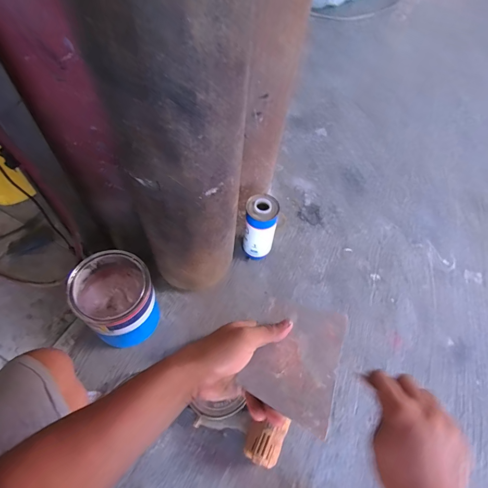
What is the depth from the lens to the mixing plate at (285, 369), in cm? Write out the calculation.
Edges: (341, 314), (316, 436)
True size across the line of sight: about 13.7 cm
Apparent size = sqrt((341 - 316)^2 + (436 - 314)^2) = 125 px
Focal length: about 320 px
Depth = focal length * true size / apparent size = 320 * 13.7 / 125 = 35.1 cm
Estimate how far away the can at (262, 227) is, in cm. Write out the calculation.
Edges: (264, 194), (257, 259)
True size across the line of sight: about 18.2 cm
Apparent size = sqrt((264 - 257)^2 + (259 - 194)^2) = 65 px
Depth = focal length * true size / apparent size = 320 * 18.2 / 65 = 89.6 cm
